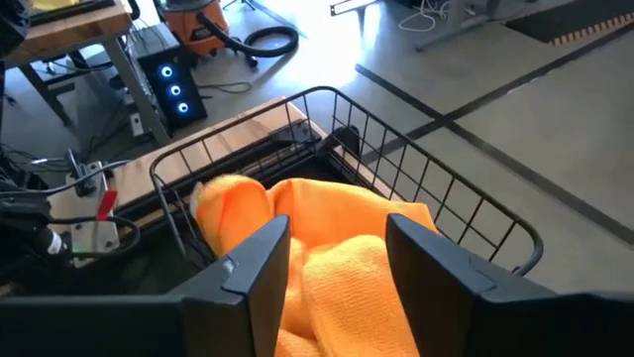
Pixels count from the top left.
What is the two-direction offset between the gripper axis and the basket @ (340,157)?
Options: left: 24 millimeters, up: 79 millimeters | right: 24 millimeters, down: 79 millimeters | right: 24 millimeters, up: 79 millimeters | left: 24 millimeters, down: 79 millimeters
right: 24 millimeters, down: 79 millimeters
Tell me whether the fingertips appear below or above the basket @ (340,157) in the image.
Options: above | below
below
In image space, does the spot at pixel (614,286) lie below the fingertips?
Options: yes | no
yes
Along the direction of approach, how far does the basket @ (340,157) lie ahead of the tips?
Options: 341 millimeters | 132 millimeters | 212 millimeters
341 millimeters
